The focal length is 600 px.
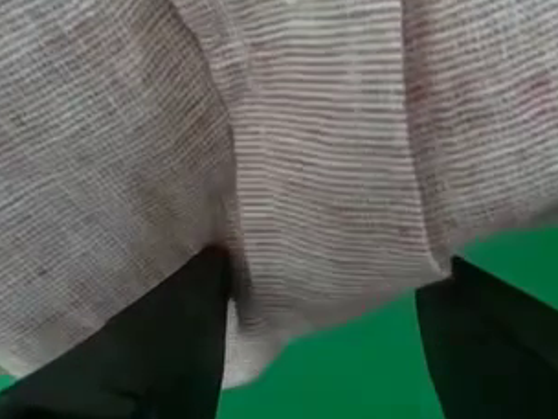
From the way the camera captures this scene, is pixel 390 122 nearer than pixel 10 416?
No

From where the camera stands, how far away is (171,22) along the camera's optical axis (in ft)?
0.280

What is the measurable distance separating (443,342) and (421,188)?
32mm

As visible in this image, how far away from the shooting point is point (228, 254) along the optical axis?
10.2 centimetres

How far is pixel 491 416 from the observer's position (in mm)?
87

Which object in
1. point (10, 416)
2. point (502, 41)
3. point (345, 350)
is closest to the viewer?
point (10, 416)

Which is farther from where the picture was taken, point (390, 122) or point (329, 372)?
point (329, 372)

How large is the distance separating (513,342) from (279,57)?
0.048 meters

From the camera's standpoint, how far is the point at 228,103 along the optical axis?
0.091 m

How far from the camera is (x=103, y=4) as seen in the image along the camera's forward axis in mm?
81

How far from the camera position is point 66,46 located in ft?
0.272

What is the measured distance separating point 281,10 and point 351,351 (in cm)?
18.5

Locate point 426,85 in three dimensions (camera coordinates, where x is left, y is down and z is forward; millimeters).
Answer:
(-19, -16, 79)

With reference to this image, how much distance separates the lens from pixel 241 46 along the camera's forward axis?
0.271 ft

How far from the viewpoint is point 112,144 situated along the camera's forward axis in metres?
0.093

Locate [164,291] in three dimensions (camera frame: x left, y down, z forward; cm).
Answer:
(1.6, 1.1, 8.4)

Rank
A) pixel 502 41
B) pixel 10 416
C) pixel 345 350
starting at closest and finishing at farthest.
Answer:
pixel 10 416, pixel 502 41, pixel 345 350

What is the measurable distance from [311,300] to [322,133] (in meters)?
0.030

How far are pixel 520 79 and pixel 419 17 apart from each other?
0.051 feet

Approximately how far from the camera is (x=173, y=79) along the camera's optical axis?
90 mm

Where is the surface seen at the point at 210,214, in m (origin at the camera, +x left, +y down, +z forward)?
(0.012, 0.001, 0.105)

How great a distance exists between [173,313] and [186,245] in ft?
0.103

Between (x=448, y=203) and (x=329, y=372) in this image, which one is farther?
(x=329, y=372)
